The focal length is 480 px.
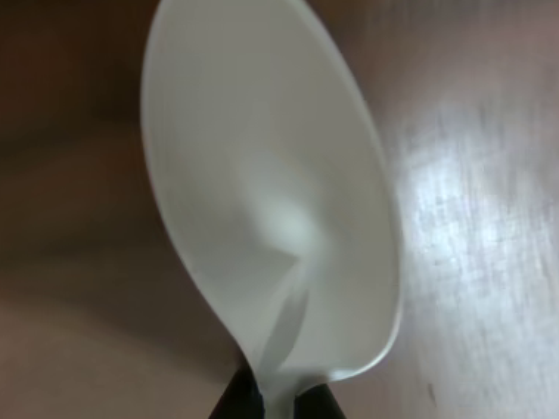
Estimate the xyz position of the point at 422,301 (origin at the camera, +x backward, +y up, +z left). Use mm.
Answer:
(-87, -17, -26)

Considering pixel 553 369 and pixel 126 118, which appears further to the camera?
pixel 553 369

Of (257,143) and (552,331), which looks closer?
(257,143)

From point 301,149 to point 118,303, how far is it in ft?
0.145

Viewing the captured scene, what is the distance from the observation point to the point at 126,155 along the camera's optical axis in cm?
7.0

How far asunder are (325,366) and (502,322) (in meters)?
0.035

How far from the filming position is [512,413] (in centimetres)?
10.7

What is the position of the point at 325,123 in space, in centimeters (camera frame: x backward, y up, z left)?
(-6.9, 1.2, -0.6)

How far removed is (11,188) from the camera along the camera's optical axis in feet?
0.239

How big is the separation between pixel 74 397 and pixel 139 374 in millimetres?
17

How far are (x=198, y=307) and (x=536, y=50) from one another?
0.066 m

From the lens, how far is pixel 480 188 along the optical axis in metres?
0.074

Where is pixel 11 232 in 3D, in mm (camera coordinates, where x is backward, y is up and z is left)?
(-77, -4, 44)

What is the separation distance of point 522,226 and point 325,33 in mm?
46

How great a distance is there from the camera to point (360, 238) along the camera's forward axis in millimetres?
79

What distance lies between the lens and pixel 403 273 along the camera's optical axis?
0.083 meters

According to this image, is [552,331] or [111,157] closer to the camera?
[111,157]

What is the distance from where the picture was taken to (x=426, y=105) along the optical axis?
0.067 meters

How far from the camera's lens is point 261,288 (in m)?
0.084

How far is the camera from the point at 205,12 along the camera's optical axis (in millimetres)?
61

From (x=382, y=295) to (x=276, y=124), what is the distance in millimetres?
37
